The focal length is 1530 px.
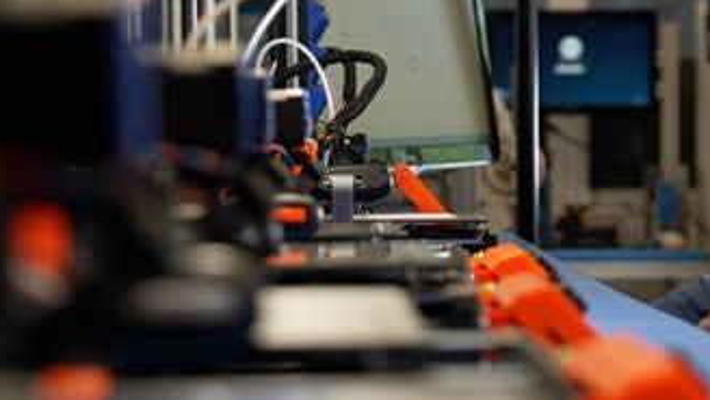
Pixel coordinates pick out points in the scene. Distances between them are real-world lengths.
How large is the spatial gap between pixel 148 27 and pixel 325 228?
0.83 ft

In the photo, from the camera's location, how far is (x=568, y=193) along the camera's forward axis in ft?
15.7

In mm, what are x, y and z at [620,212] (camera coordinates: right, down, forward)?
(829, 41, 4748)

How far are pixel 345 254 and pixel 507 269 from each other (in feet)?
0.44

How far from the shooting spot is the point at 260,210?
0.95 meters

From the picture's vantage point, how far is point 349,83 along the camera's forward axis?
2439 millimetres

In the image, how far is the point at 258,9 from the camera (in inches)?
103

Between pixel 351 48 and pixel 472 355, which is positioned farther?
pixel 351 48

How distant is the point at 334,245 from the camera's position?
1.26 meters

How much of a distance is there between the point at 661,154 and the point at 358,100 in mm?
2754

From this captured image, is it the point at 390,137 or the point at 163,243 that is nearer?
the point at 163,243

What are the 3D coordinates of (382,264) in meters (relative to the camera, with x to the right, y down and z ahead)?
(0.02, 0.04, 1.06)

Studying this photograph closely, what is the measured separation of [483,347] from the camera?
744mm

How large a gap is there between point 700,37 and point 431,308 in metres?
4.17

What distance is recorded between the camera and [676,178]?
4.86 meters

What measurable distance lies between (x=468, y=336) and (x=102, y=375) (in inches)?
7.2

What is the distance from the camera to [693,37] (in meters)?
5.76

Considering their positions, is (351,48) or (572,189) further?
(572,189)

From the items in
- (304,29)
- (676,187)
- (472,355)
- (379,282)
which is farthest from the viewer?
(676,187)

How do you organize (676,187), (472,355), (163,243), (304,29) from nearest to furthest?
(163,243)
(472,355)
(304,29)
(676,187)

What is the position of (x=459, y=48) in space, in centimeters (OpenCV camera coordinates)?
(19, -27, 270)

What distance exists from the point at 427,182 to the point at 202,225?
2.33 meters

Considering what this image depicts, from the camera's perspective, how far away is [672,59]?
16.0ft
